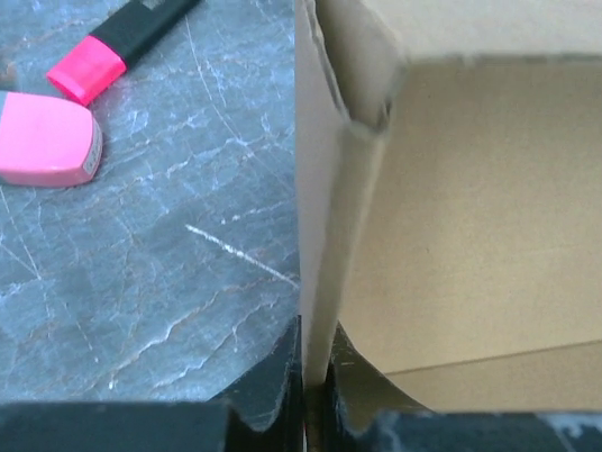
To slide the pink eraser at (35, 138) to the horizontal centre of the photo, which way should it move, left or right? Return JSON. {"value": "right"}
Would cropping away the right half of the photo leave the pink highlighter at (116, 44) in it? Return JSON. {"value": "yes"}
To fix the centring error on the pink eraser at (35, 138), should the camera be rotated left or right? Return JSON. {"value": "left"}
